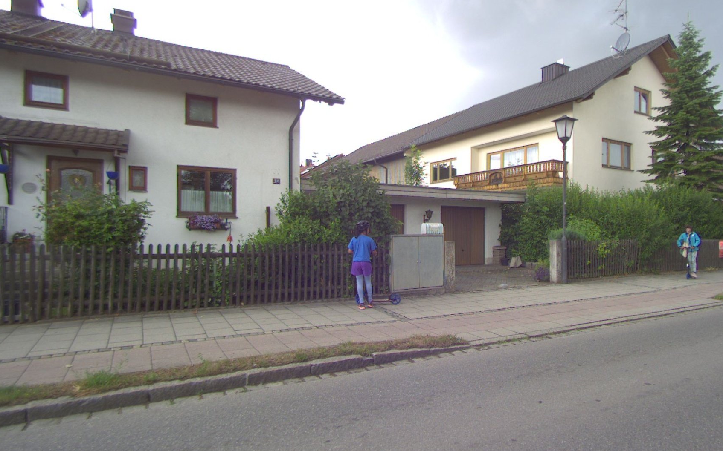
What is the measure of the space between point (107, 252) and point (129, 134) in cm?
499

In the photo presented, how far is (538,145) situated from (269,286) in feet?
55.2

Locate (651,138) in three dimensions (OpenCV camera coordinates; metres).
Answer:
(15.09, -4.37, 21.26)

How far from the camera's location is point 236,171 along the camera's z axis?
11.4 m

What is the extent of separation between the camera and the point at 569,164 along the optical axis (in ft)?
59.4

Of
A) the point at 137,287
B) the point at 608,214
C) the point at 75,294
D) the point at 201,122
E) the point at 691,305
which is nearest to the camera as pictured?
the point at 75,294

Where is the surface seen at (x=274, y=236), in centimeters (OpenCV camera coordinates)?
(-153, 19, 749)

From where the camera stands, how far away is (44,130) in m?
8.96

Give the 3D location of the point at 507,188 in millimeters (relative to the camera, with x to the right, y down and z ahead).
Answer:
(6274, -1527, 17815)

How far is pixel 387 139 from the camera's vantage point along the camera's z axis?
36.6m

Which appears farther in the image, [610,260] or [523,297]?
[610,260]

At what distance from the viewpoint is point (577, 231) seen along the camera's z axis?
11438 millimetres

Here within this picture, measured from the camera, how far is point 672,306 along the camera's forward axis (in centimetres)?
782

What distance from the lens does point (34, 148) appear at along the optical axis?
944cm

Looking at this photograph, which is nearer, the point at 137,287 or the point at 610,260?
the point at 137,287

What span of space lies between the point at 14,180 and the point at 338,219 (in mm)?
7129

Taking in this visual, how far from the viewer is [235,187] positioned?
37.2 ft

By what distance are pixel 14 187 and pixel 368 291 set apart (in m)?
8.01

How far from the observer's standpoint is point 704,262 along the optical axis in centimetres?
1462

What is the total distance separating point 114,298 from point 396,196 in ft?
34.0

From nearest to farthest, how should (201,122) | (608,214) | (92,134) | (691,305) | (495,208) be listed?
(691,305), (92,134), (201,122), (608,214), (495,208)

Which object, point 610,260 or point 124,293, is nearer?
point 124,293

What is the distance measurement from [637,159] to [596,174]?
3.52 m
